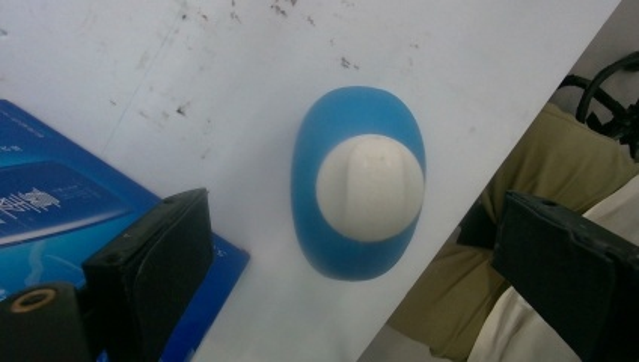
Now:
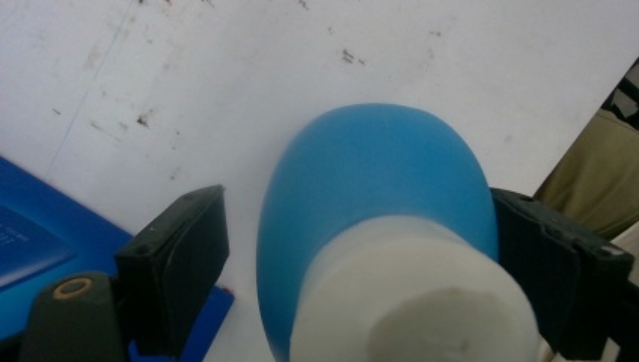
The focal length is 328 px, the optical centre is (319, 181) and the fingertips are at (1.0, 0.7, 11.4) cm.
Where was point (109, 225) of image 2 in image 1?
[151, 194]
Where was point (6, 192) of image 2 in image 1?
[77, 163]
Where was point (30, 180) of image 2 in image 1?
[90, 156]
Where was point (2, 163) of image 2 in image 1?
[68, 143]
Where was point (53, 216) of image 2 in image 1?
[111, 183]
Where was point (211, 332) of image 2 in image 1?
[227, 287]
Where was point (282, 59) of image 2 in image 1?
[293, 64]
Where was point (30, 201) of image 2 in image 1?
[94, 171]
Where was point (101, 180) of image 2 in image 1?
[145, 158]
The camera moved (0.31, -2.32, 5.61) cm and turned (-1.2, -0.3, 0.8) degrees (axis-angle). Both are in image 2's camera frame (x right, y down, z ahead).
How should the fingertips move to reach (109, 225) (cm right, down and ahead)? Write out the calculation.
Match in image 1: (151, 194)
Lens distortion: small
Corrected for the turn = (151, 194) rotated by (1.2, 0.3, -0.8) degrees = (153, 189)
Disparity in x = 153 - 109 = 44 px
Pixels from centre = 153 - 319 = -166 px
Depth = (focal length * move right - pixels from centre * move ahead) / disparity = (328 * 0.31 - (-166) * 5.61) / 44 = (101.68 - (-931.26)) / 44 = 1032.94 / 44 = 23.5 cm
Right of the camera: about -15.3 cm
Down from the camera: about 3.2 cm
From the fingertips = (right, down, depth) - fingertips = (-15.3, 3.2, 23.5) - (1.0, 0.7, 11.4) = (-16.3, 2.5, 12.1) cm
If I closed now, would that point be between the fingertips? no
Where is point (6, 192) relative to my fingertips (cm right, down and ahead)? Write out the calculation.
Match in image 1: (77, 163)
Lens distortion: small
Corrected for the turn = (77, 163) rotated by (1.2, 0.3, -0.8) degrees = (79, 160)
Disparity in x = 79 - 6 = 73 px
Pixels from centre = 79 - 319 = -240 px
Depth = (focal length * move right - pixels from centre * move ahead) / disparity = (328 * 0.31 - (-240) * 5.61) / 73 = (101.68 - (-1346.4)) / 73 = 1448.08 / 73 = 19.8 cm
Right of the camera: about -19.1 cm
Down from the camera: about 0.7 cm
From the fingertips = (right, down, depth) - fingertips = (-19.1, 0.7, 19.8) - (1.0, 0.7, 11.4) = (-20.1, 0.0, 8.4) cm
If I closed now, would that point be between the fingertips? no
